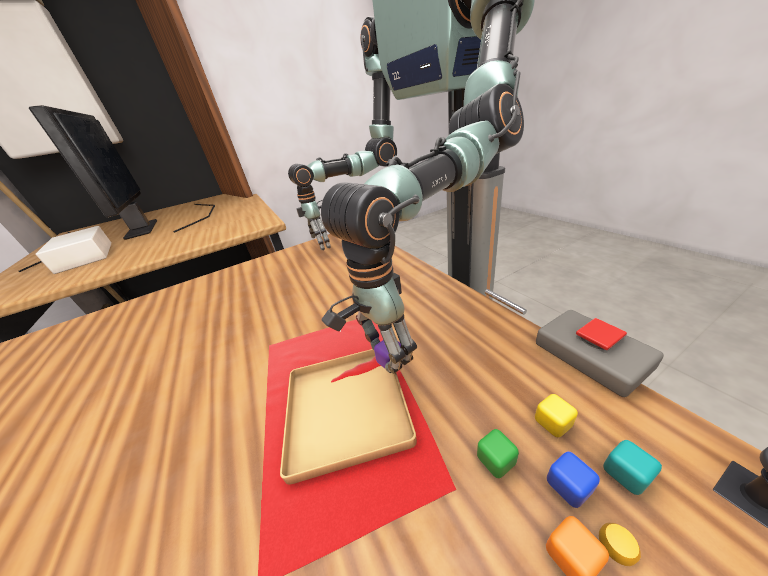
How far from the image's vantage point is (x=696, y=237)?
78.18 inches

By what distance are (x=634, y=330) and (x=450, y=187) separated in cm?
170.4

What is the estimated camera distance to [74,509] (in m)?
0.410

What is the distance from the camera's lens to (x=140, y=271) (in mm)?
1358

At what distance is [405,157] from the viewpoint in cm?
301.0

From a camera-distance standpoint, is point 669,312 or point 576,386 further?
point 669,312

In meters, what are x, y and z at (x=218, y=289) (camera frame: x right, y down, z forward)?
(-0.560, 0.005, 0.932)

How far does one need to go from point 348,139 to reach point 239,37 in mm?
1031

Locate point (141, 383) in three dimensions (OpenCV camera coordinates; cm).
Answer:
(-53.7, 21.2, 61.0)

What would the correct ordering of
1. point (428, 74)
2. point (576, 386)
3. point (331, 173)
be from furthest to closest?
point (331, 173) > point (428, 74) > point (576, 386)

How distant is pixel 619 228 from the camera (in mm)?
2371

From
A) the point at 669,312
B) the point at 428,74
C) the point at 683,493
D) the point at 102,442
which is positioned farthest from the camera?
the point at 669,312

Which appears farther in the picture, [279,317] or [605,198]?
[605,198]

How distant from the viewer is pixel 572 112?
7.698 ft

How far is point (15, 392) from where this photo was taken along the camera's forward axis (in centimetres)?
64.4

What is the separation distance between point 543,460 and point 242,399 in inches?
20.42

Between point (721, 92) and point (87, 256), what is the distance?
3740mm

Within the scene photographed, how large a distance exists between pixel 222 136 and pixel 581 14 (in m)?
2.847

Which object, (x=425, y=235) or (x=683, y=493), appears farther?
(x=425, y=235)

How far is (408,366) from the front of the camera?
546mm

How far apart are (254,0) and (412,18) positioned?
211.4cm

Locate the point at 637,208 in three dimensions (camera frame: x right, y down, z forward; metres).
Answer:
(2.037, -0.639, 2.214)

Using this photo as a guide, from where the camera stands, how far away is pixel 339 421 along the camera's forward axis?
1.522 ft
